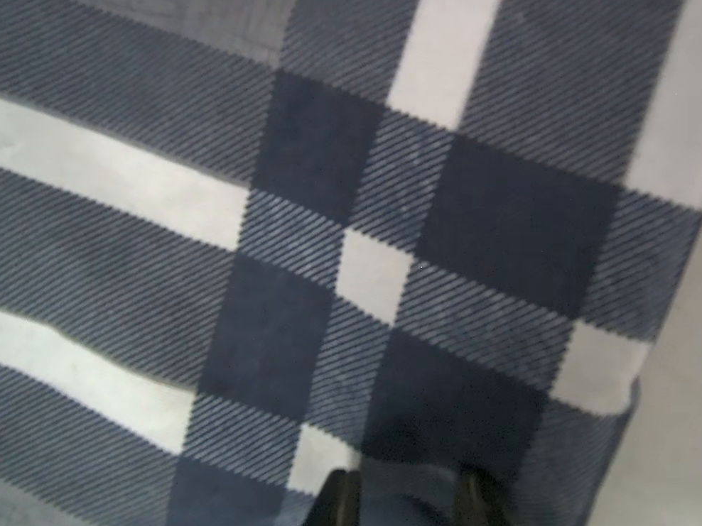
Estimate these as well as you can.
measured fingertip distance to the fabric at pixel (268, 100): 77 millimeters.
